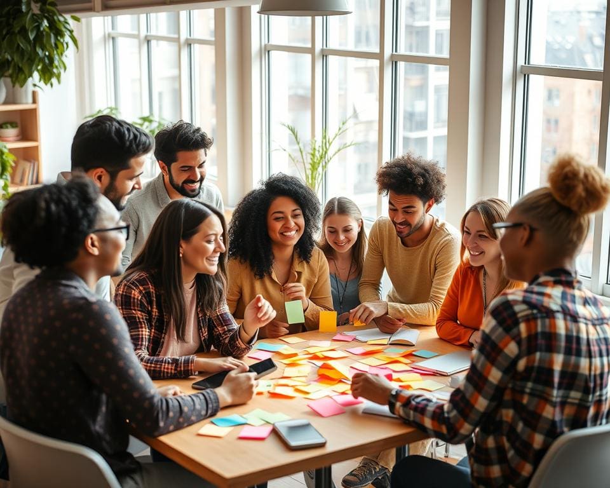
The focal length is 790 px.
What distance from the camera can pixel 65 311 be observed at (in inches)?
75.4

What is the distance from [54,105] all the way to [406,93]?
3692mm

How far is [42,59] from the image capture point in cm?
621

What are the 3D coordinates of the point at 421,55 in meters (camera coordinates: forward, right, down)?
(4.40, 0.65, -1.05)

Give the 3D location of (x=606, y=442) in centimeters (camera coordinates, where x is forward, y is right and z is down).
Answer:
(198, 76, 50)

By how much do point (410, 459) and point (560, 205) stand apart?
3.01 ft

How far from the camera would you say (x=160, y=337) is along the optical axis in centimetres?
269

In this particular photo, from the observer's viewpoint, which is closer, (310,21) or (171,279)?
(171,279)

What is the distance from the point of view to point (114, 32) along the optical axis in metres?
7.49

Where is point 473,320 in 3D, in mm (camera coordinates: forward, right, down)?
(2990, 636, 290)

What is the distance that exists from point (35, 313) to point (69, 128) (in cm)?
556

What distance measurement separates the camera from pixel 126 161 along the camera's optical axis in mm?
3006

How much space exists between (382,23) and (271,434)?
3069 millimetres

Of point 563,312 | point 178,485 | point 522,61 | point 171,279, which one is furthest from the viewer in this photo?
point 522,61

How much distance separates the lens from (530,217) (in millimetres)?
1997

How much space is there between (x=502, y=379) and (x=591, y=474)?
1.34 ft

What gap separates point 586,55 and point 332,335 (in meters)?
1.76

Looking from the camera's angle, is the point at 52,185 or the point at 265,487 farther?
the point at 265,487

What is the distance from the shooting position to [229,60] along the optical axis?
5715 mm

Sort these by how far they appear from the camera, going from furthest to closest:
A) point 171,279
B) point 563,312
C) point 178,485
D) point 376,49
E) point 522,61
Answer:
point 376,49 > point 522,61 > point 171,279 > point 178,485 > point 563,312

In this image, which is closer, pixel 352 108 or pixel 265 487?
pixel 265 487

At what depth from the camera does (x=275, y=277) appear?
3.35 m

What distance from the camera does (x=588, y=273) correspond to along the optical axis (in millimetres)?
3736
